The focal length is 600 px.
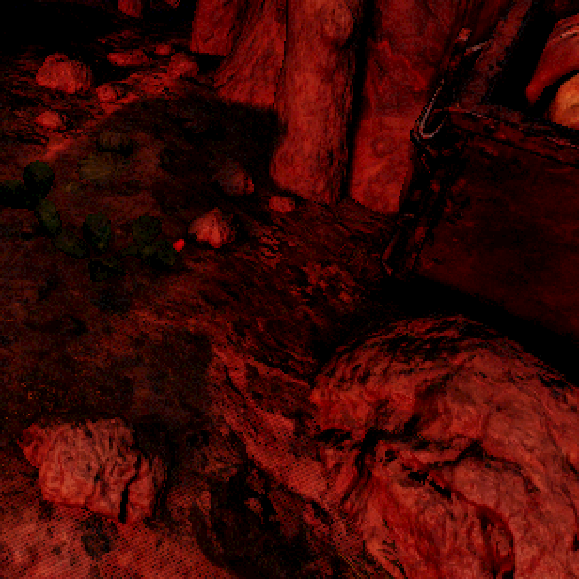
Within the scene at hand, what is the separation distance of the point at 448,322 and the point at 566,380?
1.07ft

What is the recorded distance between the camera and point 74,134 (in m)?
2.94

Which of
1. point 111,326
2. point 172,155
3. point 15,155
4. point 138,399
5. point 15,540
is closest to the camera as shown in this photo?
point 15,540

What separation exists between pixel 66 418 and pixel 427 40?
2506mm

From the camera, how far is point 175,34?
5.58m

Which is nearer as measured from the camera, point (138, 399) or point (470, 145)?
point (470, 145)

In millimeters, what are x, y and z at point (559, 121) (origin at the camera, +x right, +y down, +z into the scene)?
(669, -440, 1661)

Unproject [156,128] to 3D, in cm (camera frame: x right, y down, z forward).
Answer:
(-71, -86, 308)

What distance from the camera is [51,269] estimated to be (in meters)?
2.12

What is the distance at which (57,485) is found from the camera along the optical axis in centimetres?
142

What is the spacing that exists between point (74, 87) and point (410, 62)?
1.96 m

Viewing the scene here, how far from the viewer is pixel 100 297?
206 centimetres

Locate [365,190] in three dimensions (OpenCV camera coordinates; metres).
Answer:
(0.36, -0.52, 3.16)

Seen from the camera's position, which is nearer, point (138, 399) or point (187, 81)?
point (138, 399)

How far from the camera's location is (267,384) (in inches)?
78.6

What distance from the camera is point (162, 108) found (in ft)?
10.9

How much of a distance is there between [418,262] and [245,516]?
0.90 metres

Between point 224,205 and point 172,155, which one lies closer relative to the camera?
point 224,205

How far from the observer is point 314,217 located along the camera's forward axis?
2.93 m

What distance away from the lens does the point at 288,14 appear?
3.00m

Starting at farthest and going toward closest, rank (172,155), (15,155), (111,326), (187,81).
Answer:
(187,81) > (172,155) > (15,155) > (111,326)

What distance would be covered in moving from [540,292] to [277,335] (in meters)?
0.84

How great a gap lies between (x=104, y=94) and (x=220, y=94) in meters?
0.78
